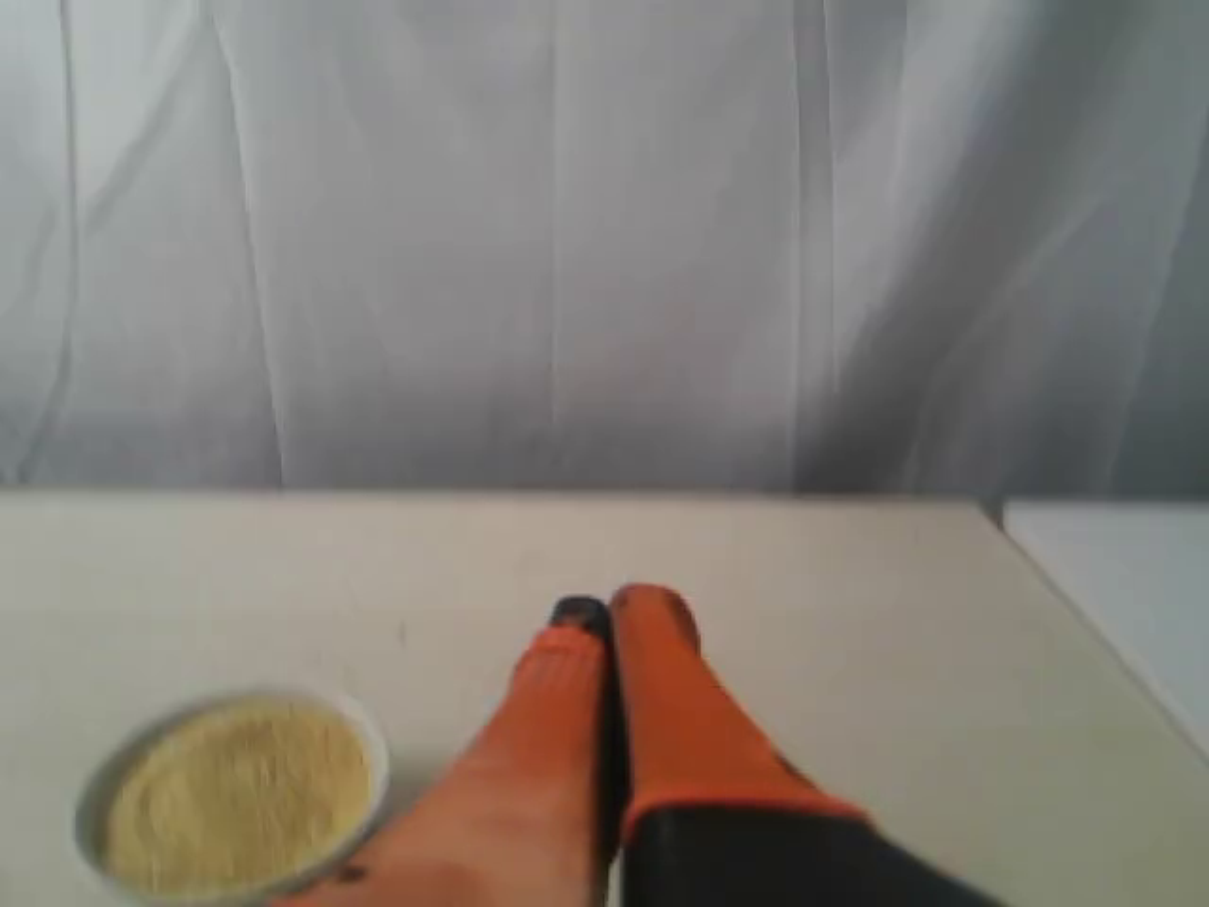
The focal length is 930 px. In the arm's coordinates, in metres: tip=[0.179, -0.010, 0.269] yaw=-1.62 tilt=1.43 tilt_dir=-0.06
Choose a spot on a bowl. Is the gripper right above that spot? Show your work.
Bowl: pixel (102, 785)
Going straight down, the gripper lands: below the picture
Gap right in the picture: about -0.186 m
Gap up in the picture: about 0.186 m
Picture right, in the arm's axes = (cos(yaw), sin(yaw)) = (cos(-1.62), sin(-1.62)) = (-0.049, -0.999)
Picture up, in the arm's axes = (-sin(yaw), cos(yaw)) = (0.999, -0.049)
Move = gap right * picture right + gap up * picture up = -0.186 * (-0.049, -0.999) + 0.186 * (0.999, -0.049) = (0.195, 0.177) m
Goal = tip + move = (0.179, -0.010) + (0.195, 0.177) = (0.374, 0.167) m
Length of the move = sqrt(0.195^2 + 0.177^2) = 0.263 m
Lined up (within 0.02 m)? 0.263 >= 0.02, so no
